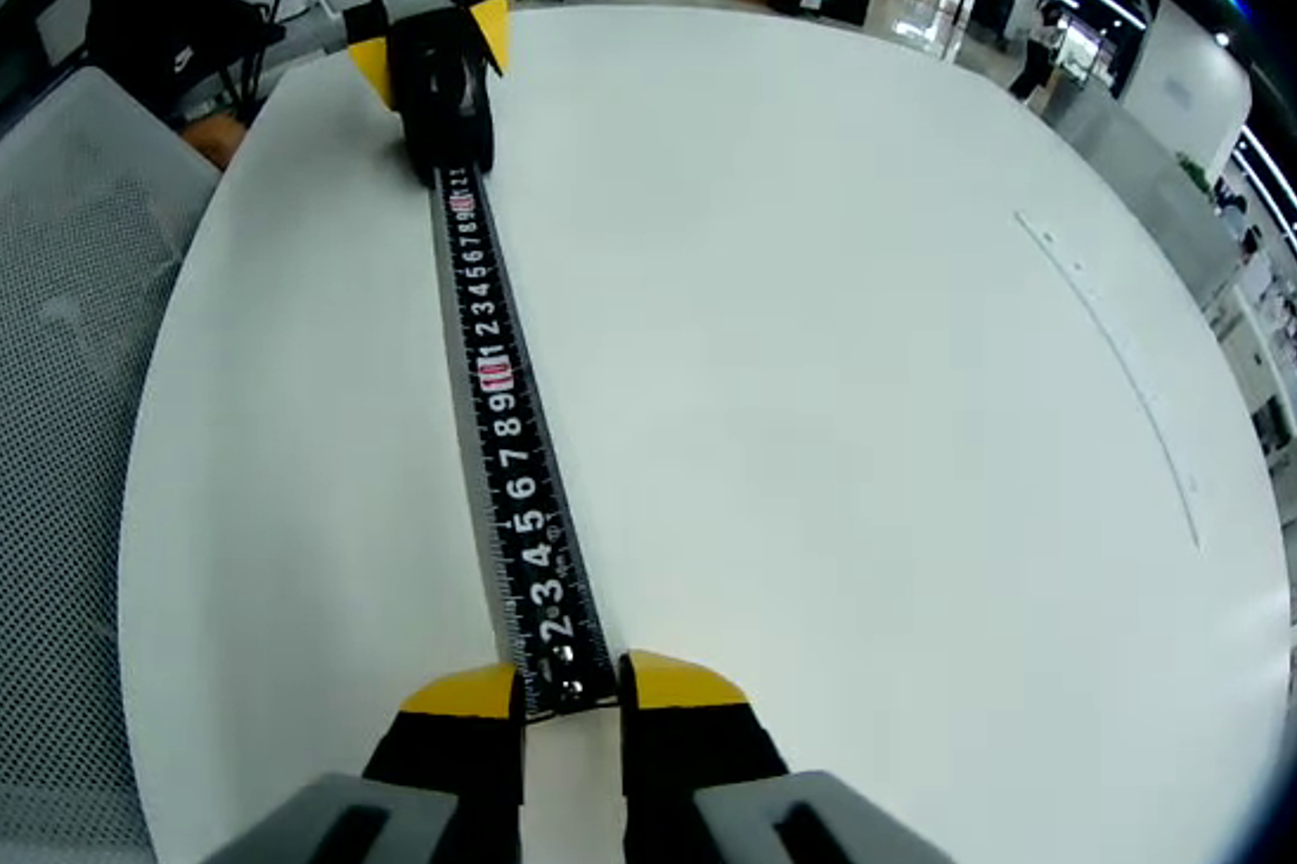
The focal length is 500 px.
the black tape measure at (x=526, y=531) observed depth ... 13.5 centimeters
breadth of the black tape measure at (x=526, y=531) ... 2.6 centimeters
